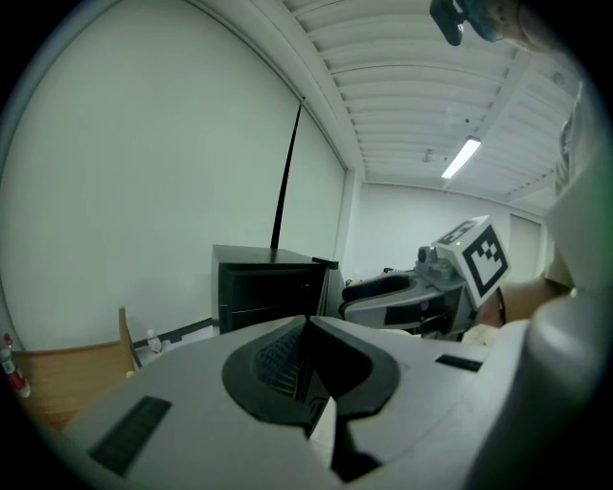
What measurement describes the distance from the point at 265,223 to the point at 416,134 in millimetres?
2573

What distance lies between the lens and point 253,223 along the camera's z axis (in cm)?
105.7

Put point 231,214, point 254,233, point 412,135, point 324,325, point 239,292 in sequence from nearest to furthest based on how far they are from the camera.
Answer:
point 324,325
point 239,292
point 231,214
point 254,233
point 412,135

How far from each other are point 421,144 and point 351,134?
1.228 metres

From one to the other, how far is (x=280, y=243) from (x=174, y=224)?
0.882 meters

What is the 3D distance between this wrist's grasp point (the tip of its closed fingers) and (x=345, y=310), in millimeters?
41

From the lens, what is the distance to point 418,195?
2975 millimetres

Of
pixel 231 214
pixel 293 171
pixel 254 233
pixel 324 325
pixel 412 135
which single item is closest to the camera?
pixel 324 325

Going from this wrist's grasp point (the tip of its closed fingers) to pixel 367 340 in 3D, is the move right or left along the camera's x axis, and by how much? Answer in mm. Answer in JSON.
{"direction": "right", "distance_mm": 24}

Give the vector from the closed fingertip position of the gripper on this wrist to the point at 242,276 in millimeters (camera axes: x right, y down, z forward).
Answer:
(-172, 30, 246)

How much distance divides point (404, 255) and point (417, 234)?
1.914 feet

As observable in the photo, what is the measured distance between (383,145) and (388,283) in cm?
298.4

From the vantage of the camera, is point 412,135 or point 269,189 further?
point 412,135

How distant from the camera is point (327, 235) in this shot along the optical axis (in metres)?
2.403

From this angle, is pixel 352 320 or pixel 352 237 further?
pixel 352 237

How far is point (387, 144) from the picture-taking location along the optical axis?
205.2 centimetres

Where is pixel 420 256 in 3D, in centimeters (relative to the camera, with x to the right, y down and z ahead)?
(16.1, 1.8, 17.0)

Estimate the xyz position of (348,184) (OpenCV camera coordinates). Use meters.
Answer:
(0.872, -1.235, 2.764)

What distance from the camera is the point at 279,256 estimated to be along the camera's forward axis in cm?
52.8

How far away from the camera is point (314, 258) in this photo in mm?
550

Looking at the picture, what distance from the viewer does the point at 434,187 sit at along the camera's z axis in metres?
2.687

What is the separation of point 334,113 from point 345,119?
0.978 ft

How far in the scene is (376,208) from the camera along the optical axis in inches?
135.88

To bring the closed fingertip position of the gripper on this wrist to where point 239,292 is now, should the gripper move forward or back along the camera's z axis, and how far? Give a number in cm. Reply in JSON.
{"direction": "forward", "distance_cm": 25.1}

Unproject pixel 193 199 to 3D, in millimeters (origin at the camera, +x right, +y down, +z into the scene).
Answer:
(-601, -243, 648)

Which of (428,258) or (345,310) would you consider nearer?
(345,310)

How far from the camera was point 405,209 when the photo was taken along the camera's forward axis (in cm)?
312.6
